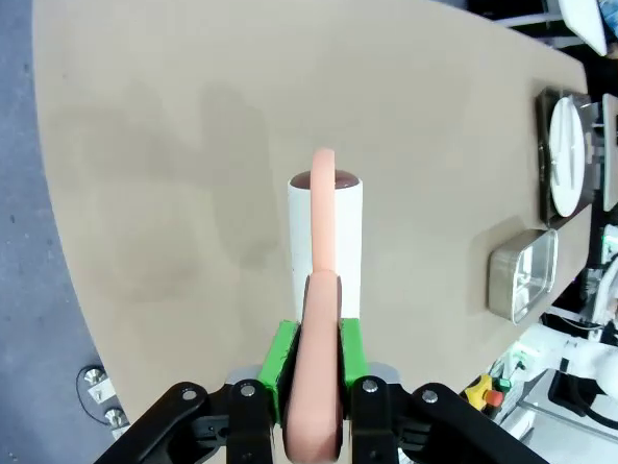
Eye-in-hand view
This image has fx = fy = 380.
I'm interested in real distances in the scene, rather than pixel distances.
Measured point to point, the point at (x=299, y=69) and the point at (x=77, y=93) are 18.7 cm apart.
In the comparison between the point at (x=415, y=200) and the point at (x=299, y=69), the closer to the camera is the point at (x=299, y=69).
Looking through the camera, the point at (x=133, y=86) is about 24.1 cm away.
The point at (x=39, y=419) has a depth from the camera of 81.9 cm.
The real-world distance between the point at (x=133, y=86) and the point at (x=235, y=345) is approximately 22.9 cm.
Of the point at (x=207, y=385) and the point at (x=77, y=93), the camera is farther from the point at (x=207, y=385).
